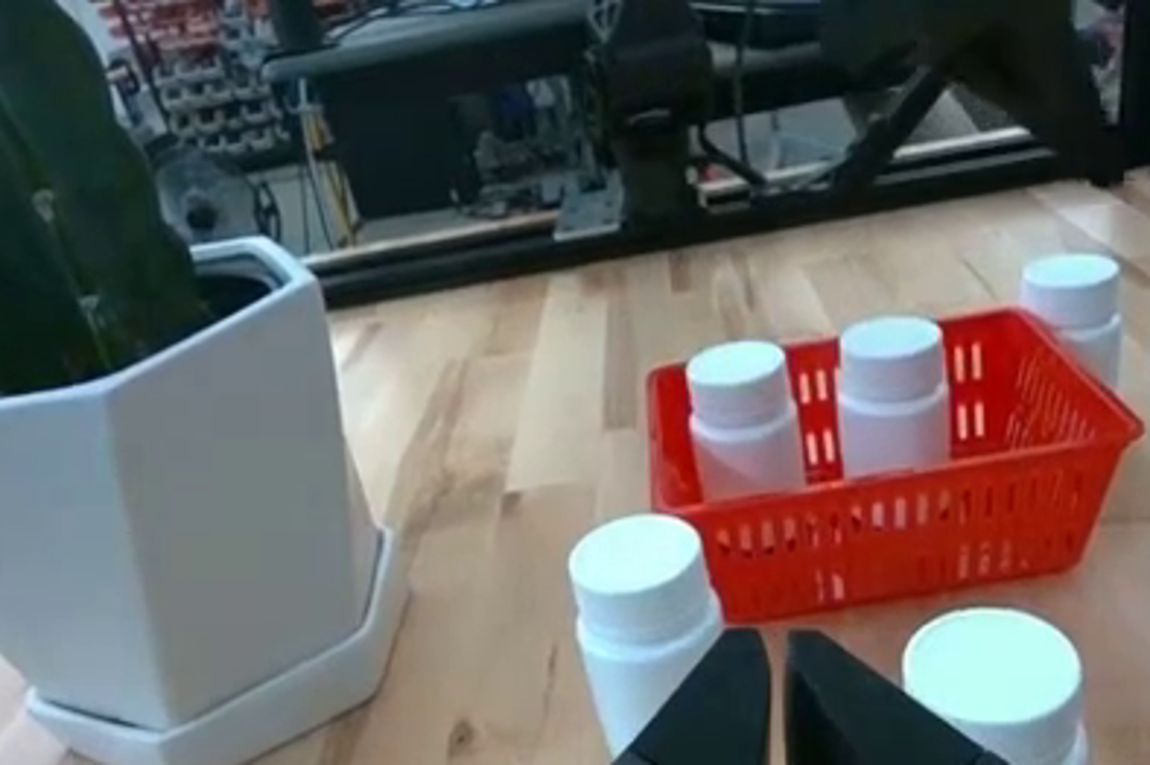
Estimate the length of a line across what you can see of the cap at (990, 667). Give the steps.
Real size ≈ 3.8 cm
Edges: (929, 624), (1079, 730)
Size in the image = √((1079 − 929)² + (730 − 624)²) = 184 px
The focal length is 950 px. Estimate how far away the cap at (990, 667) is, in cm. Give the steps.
Depth = focal length × real size ÷ size in the image = 950 × 3.8 ÷ 184 = 19.6 cm
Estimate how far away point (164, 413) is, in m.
0.26
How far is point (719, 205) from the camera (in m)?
0.73
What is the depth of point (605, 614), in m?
0.25
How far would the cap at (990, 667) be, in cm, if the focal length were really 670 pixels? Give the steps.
Depth = focal length × real size ÷ size in the image = 670 × 3.8 ÷ 184 = 13.8 cm
